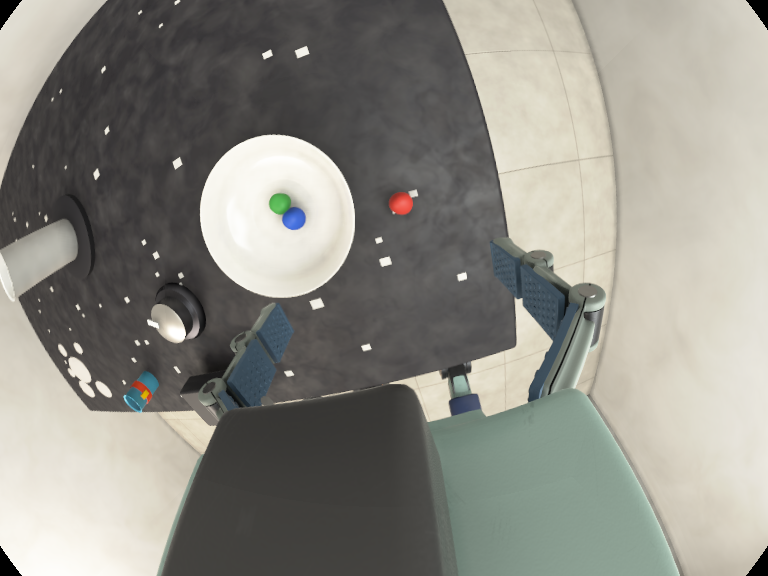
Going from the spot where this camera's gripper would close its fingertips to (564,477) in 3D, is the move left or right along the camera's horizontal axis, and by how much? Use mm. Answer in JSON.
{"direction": "right", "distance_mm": 27}

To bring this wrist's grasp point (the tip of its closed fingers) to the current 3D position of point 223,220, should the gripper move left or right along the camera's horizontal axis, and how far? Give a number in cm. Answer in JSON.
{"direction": "left", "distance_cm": 20.6}

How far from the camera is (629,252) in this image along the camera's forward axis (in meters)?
1.006

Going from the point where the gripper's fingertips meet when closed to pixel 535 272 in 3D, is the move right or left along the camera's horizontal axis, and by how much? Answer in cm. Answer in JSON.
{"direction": "right", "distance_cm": 6.8}

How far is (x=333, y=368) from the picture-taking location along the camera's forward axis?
0.451 m

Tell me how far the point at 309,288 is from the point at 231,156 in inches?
7.13

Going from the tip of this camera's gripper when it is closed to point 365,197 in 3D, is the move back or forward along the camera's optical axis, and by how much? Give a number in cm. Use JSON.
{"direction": "forward", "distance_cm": 15.6}

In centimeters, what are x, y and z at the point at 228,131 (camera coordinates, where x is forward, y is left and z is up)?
(28.0, 19.9, 20.1)

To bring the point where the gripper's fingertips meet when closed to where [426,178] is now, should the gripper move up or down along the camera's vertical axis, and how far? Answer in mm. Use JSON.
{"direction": "up", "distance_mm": 134}

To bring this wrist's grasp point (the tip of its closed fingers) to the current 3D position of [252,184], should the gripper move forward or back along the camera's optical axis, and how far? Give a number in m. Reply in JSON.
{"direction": "forward", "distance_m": 0.131}

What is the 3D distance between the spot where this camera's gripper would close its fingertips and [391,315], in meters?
0.236

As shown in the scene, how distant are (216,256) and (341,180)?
0.597ft

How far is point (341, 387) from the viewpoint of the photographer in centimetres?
47.2

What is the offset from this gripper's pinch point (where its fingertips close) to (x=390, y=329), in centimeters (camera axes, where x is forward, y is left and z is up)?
(24.4, -0.9, -6.2)

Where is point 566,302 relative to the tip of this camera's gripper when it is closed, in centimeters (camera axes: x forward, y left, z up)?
(-7.2, -7.6, -0.6)

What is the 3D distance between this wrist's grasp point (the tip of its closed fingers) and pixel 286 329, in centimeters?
7.0

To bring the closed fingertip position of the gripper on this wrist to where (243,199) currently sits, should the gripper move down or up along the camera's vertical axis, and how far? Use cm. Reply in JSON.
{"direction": "up", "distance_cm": 11.3}

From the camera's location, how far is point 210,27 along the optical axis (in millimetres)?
203

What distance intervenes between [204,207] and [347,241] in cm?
18.1

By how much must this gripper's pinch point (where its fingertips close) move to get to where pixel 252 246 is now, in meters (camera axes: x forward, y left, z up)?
(0.165, 0.174, 0.055)
